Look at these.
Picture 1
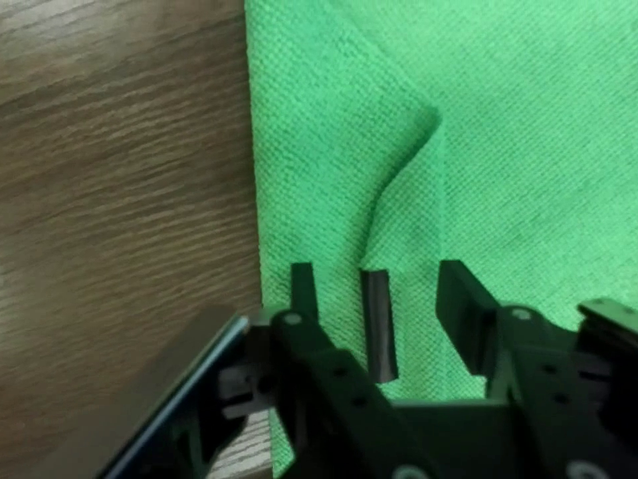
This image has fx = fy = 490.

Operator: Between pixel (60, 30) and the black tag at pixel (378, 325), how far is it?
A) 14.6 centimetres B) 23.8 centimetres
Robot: A
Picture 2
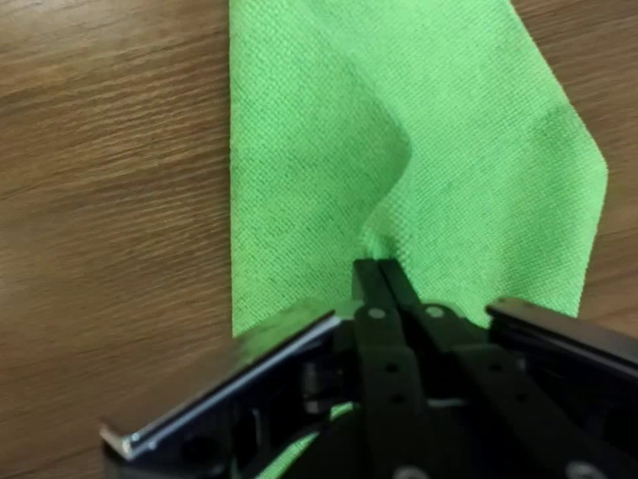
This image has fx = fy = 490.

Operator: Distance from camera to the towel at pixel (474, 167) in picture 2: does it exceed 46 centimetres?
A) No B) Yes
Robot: A
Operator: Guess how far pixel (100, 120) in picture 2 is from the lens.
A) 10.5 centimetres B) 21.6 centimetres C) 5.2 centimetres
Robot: B
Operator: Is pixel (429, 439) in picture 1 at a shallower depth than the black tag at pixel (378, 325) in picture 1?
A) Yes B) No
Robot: A
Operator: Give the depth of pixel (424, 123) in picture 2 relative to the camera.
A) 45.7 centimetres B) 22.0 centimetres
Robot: B
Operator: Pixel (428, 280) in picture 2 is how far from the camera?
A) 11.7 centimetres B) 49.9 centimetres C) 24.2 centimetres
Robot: C
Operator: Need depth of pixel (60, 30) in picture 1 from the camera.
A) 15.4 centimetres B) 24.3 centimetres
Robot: A
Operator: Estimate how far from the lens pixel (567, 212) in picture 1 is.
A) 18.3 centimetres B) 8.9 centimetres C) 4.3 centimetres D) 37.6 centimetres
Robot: A
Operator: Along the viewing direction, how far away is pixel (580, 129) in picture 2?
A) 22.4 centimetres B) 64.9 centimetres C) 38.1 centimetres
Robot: A
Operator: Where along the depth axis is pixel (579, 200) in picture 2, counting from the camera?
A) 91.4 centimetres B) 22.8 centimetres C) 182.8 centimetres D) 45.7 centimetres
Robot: B
